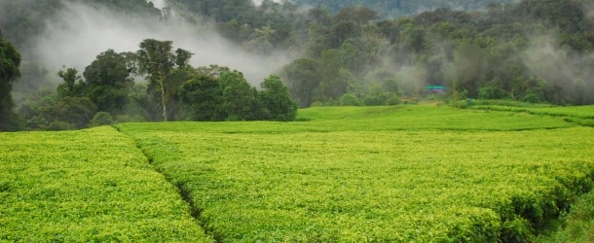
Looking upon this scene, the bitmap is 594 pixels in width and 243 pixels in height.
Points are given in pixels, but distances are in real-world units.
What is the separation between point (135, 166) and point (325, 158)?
813cm

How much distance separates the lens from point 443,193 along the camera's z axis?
16875 millimetres

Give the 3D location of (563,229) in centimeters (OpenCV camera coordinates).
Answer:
(860, 351, 1675)

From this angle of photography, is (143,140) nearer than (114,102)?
Yes

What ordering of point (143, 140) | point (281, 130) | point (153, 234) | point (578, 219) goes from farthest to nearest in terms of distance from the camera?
1. point (281, 130)
2. point (143, 140)
3. point (578, 219)
4. point (153, 234)

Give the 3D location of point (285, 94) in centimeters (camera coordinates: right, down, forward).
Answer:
(-125, -300, 5803)

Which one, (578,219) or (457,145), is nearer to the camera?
(578,219)

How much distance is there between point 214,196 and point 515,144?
67.8 ft

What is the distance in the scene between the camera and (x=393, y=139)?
1252 inches

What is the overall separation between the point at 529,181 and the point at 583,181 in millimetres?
3303

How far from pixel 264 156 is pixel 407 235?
11120 millimetres

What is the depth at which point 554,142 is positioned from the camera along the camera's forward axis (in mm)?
29844

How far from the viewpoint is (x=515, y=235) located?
15.3 meters

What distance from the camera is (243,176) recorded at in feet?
59.7

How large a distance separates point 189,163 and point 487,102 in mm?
56175

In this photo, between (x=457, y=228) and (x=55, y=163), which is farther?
(x=55, y=163)

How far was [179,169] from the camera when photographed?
742 inches

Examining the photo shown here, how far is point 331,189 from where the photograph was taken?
1706cm

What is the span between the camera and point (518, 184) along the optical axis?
18391mm

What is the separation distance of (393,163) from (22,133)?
63.0 ft

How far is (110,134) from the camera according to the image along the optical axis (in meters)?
28.1

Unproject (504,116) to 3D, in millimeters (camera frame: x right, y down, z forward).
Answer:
(19300, -497, 48156)

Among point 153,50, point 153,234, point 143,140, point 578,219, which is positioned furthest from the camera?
point 153,50
